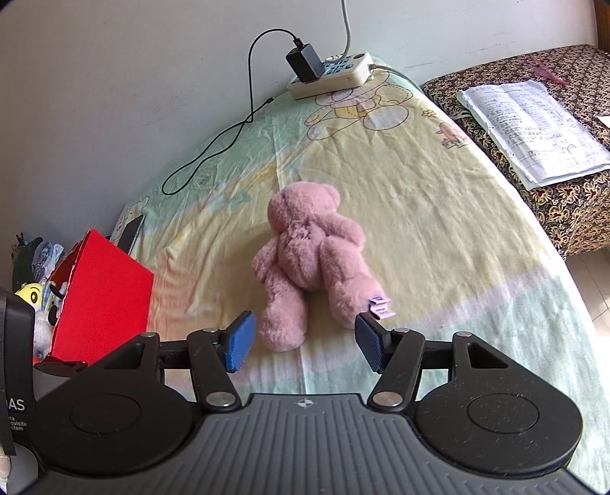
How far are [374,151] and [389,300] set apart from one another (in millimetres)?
196

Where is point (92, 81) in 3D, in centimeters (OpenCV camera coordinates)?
(-51.1, -39.5, 44.1)

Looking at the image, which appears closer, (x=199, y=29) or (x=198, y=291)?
(x=198, y=291)

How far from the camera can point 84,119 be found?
50.7cm

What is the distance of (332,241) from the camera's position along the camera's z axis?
22.0 centimetres

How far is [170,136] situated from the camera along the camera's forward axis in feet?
2.002

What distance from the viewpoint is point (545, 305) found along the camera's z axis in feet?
0.472

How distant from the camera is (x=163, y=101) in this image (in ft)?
1.768

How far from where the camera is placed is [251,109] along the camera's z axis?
0.589 meters

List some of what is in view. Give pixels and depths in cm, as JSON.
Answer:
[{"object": "red box", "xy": [103, 296], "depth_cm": 29.0}, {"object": "pink plush teddy bear", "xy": [310, 259], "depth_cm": 22.1}, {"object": "open notebook", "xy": [534, 125], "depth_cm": 34.1}, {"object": "power strip", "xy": [331, 75], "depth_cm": 43.2}]

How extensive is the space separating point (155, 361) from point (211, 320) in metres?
0.233

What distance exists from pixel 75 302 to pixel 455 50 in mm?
874

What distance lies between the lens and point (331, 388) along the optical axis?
192mm

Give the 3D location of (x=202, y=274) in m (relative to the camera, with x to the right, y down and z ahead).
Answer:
(-0.129, 0.034, 0.334)

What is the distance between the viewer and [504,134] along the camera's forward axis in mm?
363

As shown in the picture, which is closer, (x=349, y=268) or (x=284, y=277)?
(x=349, y=268)

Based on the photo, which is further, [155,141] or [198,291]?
[155,141]

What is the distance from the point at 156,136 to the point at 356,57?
1.644ft
